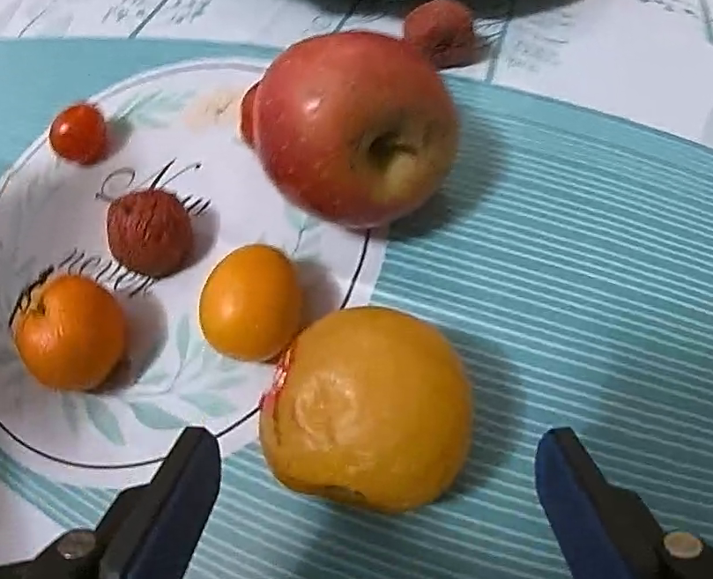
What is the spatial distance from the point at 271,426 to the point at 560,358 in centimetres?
9.2

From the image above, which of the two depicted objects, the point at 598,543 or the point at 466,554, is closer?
the point at 598,543

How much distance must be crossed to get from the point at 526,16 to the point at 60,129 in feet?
0.764

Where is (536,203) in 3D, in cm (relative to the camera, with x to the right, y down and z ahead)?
(6.5, -3.2, 18.7)

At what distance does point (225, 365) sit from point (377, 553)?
0.077m

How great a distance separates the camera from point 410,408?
0.114m

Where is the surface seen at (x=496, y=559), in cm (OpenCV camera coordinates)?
(3.9, 7.6, 13.4)

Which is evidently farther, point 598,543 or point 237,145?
point 237,145

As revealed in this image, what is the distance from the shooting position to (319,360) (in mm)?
121

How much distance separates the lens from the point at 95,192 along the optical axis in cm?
21.7

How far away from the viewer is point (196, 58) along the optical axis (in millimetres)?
252

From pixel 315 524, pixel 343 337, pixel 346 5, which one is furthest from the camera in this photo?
pixel 346 5

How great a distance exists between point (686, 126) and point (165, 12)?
291mm

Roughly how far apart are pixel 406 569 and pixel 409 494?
3.8cm

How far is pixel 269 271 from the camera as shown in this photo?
0.157 meters

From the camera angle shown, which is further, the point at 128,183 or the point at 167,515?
the point at 128,183

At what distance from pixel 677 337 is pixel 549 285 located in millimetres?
48

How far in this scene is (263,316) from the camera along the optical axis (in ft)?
0.499

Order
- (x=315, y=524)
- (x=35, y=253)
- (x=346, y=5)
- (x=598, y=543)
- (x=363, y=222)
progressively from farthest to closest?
(x=346, y=5)
(x=35, y=253)
(x=363, y=222)
(x=315, y=524)
(x=598, y=543)

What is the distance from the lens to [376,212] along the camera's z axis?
0.531ft

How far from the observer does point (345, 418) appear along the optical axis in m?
0.114

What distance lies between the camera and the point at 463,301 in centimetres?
17.3

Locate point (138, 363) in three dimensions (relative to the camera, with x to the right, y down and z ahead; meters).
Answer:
(-0.076, 0.026, 0.176)
